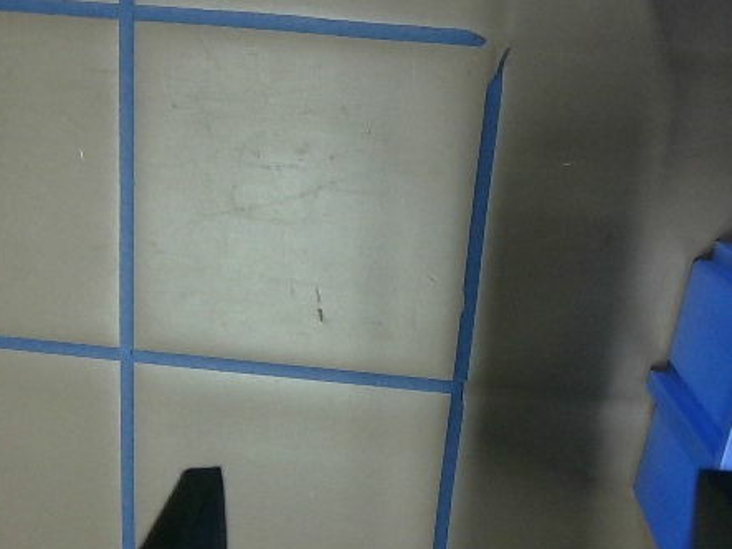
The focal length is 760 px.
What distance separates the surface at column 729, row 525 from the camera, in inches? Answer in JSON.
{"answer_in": 4.9}

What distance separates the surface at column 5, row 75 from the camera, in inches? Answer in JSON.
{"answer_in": 20.1}

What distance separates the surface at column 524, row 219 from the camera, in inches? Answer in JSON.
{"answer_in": 19.9}

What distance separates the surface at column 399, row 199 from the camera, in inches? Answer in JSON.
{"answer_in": 20.0}

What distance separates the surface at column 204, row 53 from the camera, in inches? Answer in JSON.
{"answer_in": 19.5}

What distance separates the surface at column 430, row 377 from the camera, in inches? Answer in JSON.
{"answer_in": 21.4}

